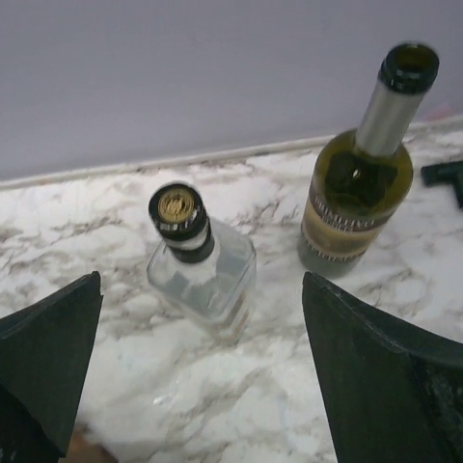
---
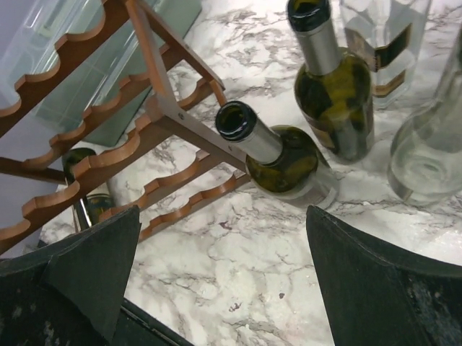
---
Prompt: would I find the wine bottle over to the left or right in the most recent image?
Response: right

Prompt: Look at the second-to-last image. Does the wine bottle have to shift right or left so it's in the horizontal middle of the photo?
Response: left

